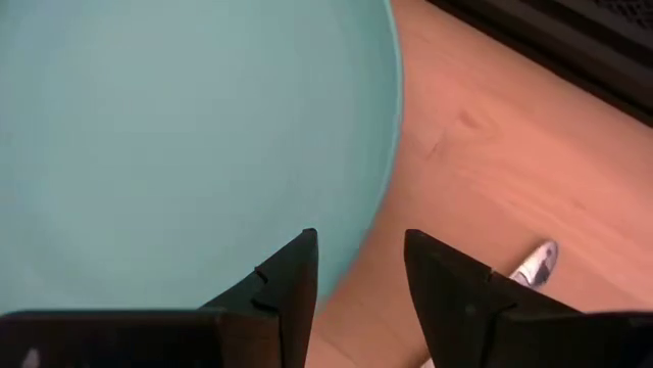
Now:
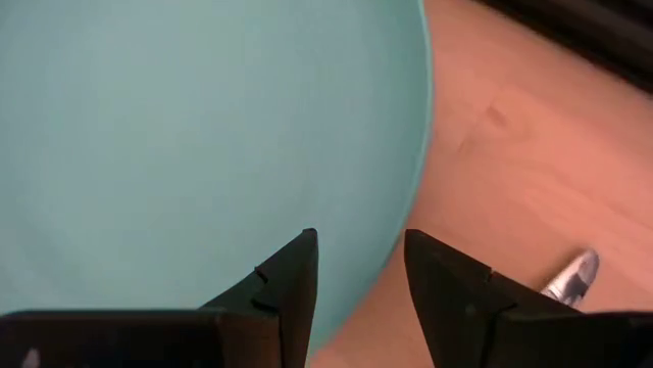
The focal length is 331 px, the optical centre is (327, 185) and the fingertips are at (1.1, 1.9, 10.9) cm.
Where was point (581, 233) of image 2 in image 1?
[543, 225]
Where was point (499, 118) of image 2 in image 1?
[471, 121]
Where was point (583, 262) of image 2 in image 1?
[548, 252]
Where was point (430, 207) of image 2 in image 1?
[404, 202]
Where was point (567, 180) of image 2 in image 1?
[532, 177]
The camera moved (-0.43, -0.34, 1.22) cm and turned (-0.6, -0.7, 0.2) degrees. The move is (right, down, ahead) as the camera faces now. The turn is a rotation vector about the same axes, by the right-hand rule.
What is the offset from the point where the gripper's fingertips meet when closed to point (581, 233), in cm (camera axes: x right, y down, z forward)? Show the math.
Same point in image 1: (543, 225)
Lens distortion: small
Without the rotation = (543, 225) rotated by (0.6, 0.7, -0.2) degrees = (549, 221)
Disparity in x = 549 − 581 = -32 px
Pixels from centre = 549 − 327 = 222 px
Depth = (focal length × move right − pixels from centre × move ahead) ÷ disparity = (331 × (-0.43) − 222 × 1.22) ÷ (-32) = (-142.33 − 270.84) ÷ (-32) = -413.17 ÷ (-32) = 12.9 cm
Right of the camera = (x − centre x) × depth ÷ focal length = (581 − 327) × 12.9 ÷ 331 = 9.9 cm
Down from the camera = (y − centre y) × depth ÷ focal length = (233 − 185) × 12.9 ÷ 331 = 1.9 cm
Offset = (right, down, depth) − fingertips = (9.9, 1.9, 12.9) − (1.1, 1.9, 10.9) = (8.8, 0.0, 2.0) cm
Would closing now pinch that exact spot? no
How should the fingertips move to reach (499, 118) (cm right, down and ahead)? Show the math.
Same point in image 1: (471, 121)
Lens distortion: small
Without the rotation = (471, 121) rotated by (0.6, 0.7, -0.2) degrees = (476, 117)
Disparity in x = 476 − 499 = -23 px
Pixels from centre = 476 − 327 = 149 px
Depth = (focal length × move right − pixels from centre × move ahead) ÷ disparity = (331 × (-0.43) − 149 × 1.22) ÷ (-23) = (-142.33 − 181.78) ÷ (-23) = -324.11 ÷ (-23) = 14.1 cm
Right of the camera = (x − centre x) × depth ÷ focal length = (499 − 327) × 14.1 ÷ 331 = 7.3 cm
Down from the camera = (y − centre y) × depth ÷ focal length = (118 − 185) × 14.1 ÷ 331 = -2.9 cm
Offset = (right, down, depth) − fingertips = (7.3, -2.9, 14.1) − (1.1, 1.9, 10.9) = (6.2, -4.8, 3.2) cm
Would closing now pinch that exact spot? no
